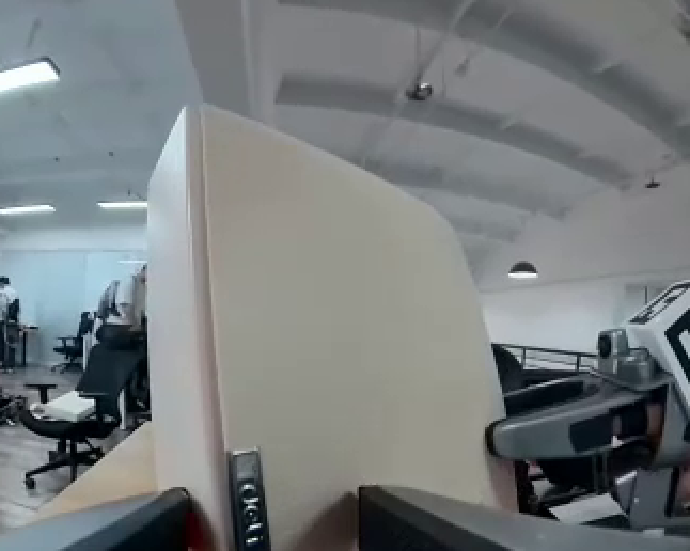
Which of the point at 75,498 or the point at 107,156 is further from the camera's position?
the point at 107,156

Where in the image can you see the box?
[327,351]

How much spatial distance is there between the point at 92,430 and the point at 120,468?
4.321 feet

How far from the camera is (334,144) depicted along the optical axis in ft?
15.075

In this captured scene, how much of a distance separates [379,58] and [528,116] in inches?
80.29

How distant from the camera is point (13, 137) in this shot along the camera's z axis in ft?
9.786

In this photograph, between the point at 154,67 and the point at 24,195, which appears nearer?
the point at 154,67

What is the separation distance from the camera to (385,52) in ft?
9.777

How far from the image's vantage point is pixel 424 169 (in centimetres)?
532.7

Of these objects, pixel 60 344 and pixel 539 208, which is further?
pixel 539 208

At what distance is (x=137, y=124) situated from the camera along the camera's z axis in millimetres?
3663

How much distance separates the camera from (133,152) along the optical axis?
4285 millimetres

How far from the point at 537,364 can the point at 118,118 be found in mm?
8255

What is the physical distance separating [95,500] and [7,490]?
69.14 inches

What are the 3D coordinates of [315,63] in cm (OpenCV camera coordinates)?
(-21.2, -218.3, 311.2)

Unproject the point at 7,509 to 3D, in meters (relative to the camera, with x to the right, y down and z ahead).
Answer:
(-1.760, 1.226, 0.831)

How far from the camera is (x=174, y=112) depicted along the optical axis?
3.566 m

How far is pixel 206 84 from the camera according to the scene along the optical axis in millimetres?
1221
